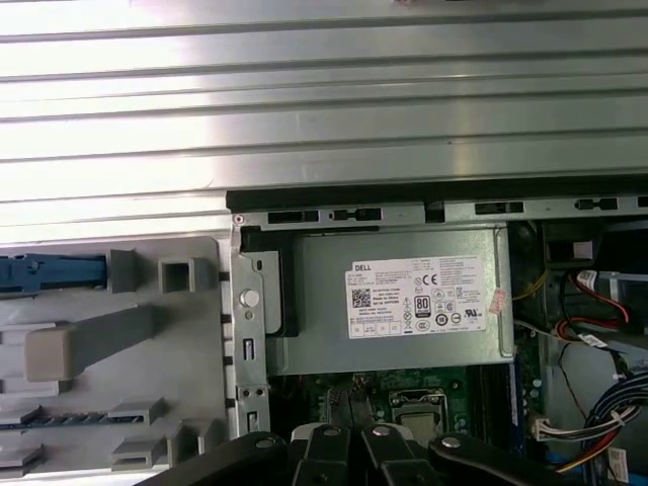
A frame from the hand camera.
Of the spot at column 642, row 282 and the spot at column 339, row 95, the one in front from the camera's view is the spot at column 642, row 282.
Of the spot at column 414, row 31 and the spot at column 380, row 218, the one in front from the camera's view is the spot at column 380, row 218.
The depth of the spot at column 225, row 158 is 38.0 cm.
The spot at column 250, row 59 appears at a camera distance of 38.2 cm.
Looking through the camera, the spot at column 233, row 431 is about 37.0 cm away.
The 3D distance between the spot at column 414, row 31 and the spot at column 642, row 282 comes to 29.5 cm.
